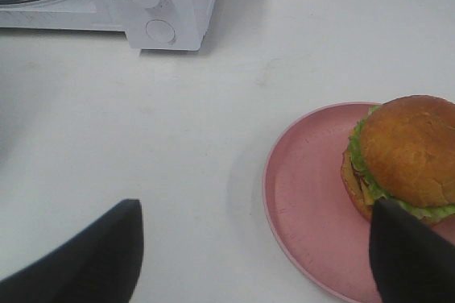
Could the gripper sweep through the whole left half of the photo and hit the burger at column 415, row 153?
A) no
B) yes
A
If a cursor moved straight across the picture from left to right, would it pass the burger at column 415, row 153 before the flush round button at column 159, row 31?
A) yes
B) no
B
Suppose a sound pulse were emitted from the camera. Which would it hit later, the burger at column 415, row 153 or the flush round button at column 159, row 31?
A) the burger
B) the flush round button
B
